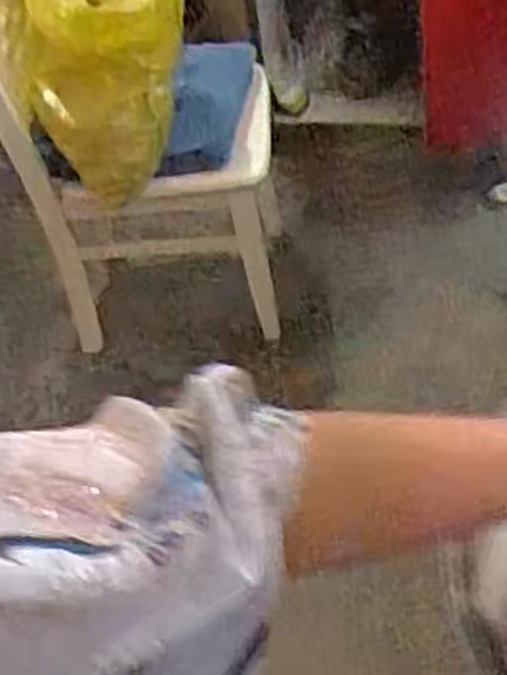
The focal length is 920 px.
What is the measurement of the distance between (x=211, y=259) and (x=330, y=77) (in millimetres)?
989

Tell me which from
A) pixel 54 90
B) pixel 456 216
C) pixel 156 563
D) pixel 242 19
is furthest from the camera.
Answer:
pixel 242 19

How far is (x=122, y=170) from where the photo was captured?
1783 millimetres

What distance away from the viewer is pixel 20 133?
1841mm

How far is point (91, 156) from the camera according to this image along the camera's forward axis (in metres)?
1.787

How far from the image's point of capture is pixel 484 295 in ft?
6.981

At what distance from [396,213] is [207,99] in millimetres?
542

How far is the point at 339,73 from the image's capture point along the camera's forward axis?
2750 mm

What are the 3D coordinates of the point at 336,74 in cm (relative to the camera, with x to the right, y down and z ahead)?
(25.0, -74.5, 275.6)

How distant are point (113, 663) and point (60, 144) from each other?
61.80 inches

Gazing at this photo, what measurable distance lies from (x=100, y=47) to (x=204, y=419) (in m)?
1.392

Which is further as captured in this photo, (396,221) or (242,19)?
(242,19)

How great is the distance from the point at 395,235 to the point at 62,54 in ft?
2.965

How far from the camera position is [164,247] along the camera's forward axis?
2.040 meters

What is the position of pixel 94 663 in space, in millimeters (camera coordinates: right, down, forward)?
(-56, 116, 327)

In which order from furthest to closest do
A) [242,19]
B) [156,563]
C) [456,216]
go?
[242,19]
[456,216]
[156,563]

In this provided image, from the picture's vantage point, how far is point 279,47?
2.736m

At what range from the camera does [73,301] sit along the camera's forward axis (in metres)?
2.249

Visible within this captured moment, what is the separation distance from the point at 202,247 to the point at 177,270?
10.2 cm

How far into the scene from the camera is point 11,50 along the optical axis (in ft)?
5.674

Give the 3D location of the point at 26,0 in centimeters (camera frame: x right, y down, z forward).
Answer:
(-37.2, -56.0, 170.6)
